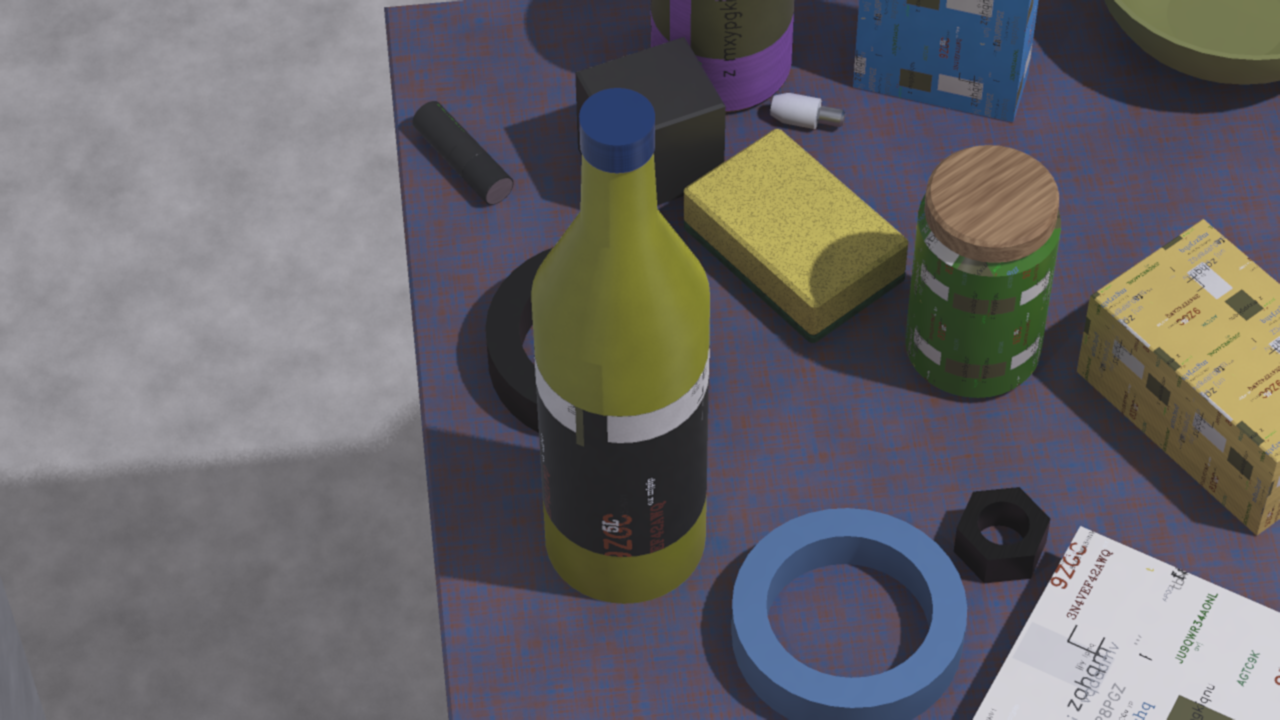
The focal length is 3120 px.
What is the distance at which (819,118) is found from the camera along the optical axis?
161.7cm

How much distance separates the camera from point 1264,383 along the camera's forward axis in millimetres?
1449

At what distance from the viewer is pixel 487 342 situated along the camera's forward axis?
1.514 meters

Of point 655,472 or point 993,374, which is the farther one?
point 993,374

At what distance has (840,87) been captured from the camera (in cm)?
164.3

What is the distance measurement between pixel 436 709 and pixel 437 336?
0.928m

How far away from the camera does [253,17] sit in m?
2.864

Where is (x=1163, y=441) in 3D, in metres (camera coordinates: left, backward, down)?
(-0.251, -1.497, 0.039)

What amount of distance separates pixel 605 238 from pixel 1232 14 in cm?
53.1

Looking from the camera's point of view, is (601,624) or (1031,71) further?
(1031,71)

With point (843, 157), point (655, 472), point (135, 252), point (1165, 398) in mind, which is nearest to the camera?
point (655, 472)

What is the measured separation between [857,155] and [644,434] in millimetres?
322

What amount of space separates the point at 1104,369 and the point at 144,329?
1314 millimetres

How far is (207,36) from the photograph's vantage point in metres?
2.851

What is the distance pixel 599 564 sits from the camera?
143.0 cm

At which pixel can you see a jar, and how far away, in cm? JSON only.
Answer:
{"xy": [982, 271], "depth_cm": 143.8}

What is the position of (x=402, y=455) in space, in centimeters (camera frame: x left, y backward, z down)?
(19.6, -257.2, 7.9)

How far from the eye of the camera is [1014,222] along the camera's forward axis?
143.2cm
